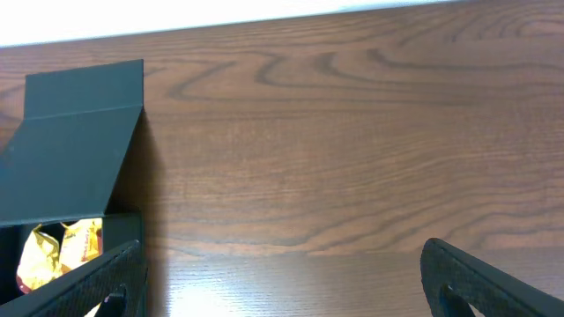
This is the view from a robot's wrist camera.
Quick one: fingertip distance to the box lid? [inches]
16.5 in

